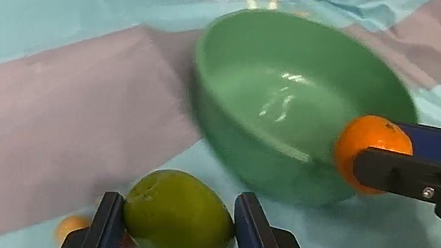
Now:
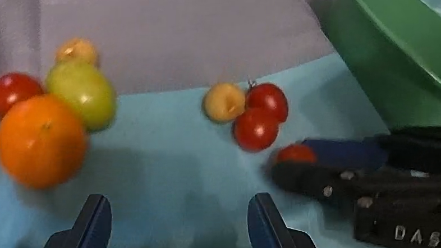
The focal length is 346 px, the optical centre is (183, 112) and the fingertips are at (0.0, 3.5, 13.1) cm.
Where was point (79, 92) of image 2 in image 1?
out of view
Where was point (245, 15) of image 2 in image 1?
[110, 115]
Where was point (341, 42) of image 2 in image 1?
[209, 123]
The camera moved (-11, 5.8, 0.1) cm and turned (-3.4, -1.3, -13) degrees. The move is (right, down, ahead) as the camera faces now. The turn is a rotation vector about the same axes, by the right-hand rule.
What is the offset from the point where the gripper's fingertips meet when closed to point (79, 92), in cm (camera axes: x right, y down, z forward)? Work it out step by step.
Match in image 1: out of view, so can't triangulate
Estimated depth ≈ 18.0 cm
Right of the camera ≈ -5.6 cm
Down from the camera ≈ -1.1 cm
From the fingertips = (right, down, depth) - fingertips = (-5.6, -1.1, 18.0) - (0.0, 3.5, 13.1) = (-5.6, -4.6, 4.9) cm
Between the fingers? no
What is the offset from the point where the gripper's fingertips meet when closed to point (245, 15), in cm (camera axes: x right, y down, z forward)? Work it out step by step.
Match in image 1: (110, 115)
Lens distortion: small
With the camera's turn undone = (110, 115) rotated by (3.4, 1.3, 13) degrees = (121, 79)
Parallax in x = 121 - 245 = -124 px
Pixels from centre = 121 - 183 = -62 px
Depth = (focal length × move right - pixels from centre × move ahead) / parallax = (346 × (-11) - (-62) × 0.1) / (-124) = (-3806 - (-6.2)) / (-124) = -3799.8 / (-124) = 30.6 cm
Right of the camera ≈ 5.7 cm
Down from the camera ≈ -8.9 cm
From the fingertips = (right, down, depth) - fingertips = (5.7, -8.9, 30.6) - (0.0, 3.5, 13.1) = (5.7, -12.4, 17.5) cm
Between the fingers? no
